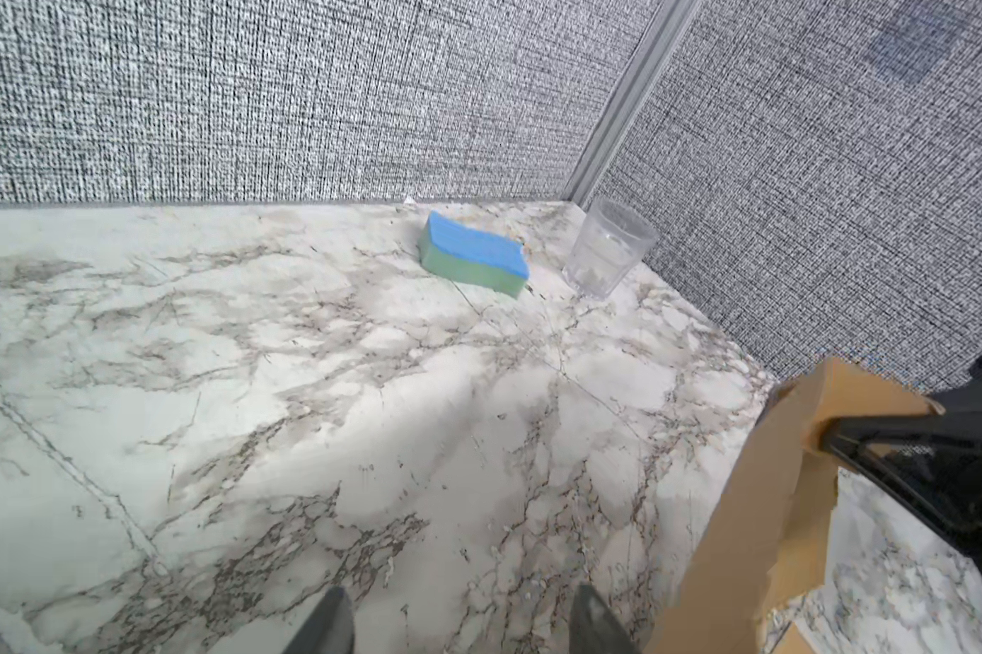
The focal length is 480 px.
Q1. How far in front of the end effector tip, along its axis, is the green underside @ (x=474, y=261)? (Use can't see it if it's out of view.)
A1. Approximately 397 mm.

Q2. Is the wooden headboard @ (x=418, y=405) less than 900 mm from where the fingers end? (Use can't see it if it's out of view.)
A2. can't see it

